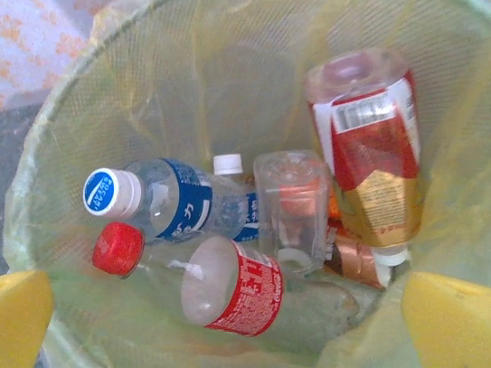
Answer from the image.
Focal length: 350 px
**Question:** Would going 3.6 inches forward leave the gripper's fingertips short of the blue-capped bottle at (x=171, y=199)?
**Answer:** Yes

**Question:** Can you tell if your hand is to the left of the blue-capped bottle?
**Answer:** No

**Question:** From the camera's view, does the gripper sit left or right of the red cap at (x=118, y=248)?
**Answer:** Right

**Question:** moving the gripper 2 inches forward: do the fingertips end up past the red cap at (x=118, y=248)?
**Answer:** No

